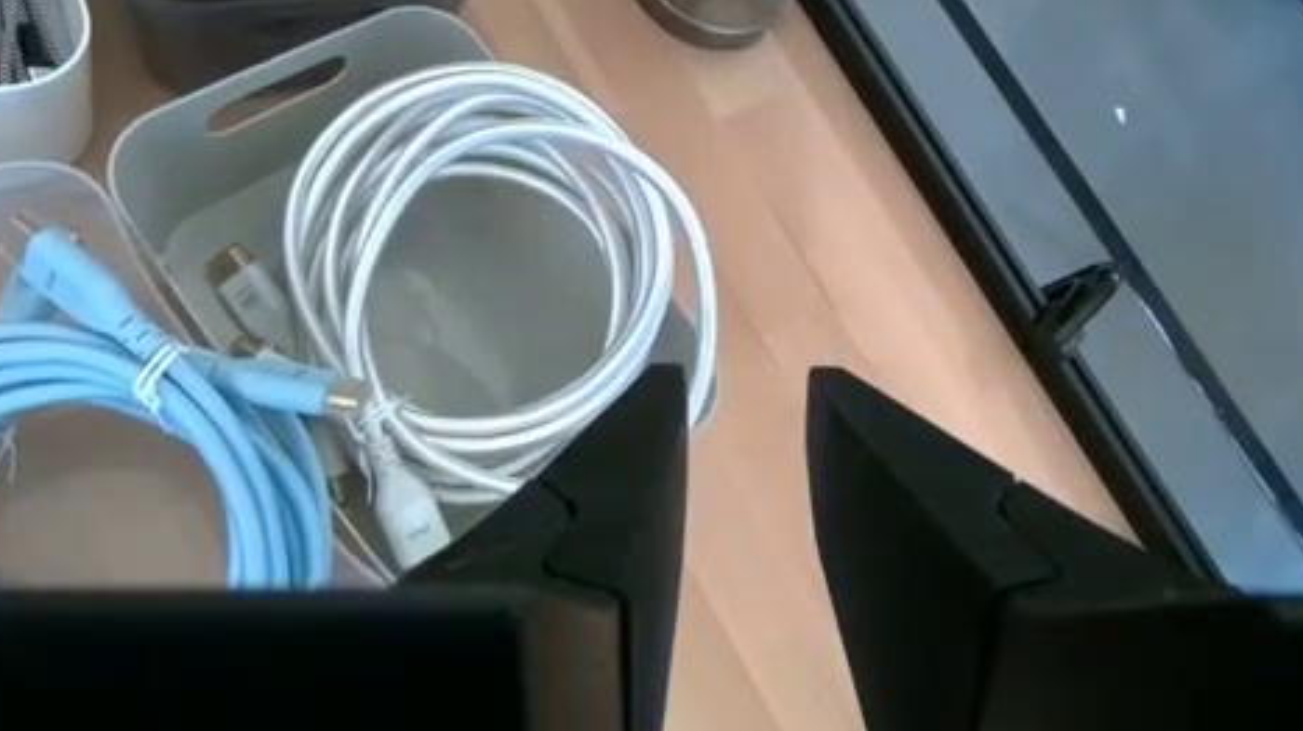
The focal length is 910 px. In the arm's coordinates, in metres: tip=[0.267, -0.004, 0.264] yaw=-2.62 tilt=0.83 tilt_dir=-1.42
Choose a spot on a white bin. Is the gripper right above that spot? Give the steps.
White bin: at (23, 118)
Spot straight below the gripper: (421, 563)
Gap right in the image ≈ -0.149 m
Gap up in the image ≈ 0.127 m
Image right, in the arm's axes = (cos(yaw), sin(yaw)) = (cos(-2.62), sin(-2.62)) = (-0.867, -0.498)
Image up, in the arm's axes = (-sin(yaw), cos(yaw)) = (0.498, -0.867)
Move = gap right × image right + gap up × image up = -0.149 × (-0.867, -0.498) + 0.127 × (0.498, -0.867) = (0.192, -0.036) m
New position = tip + move = (0.267, -0.004) + (0.192, -0.036) = (0.459, -0.040) m
Length of the move = √(0.192² + (-0.036)²) = 0.195 m
Lined up (within 0.02 m)? 0.195 ≥ 0.02, so no
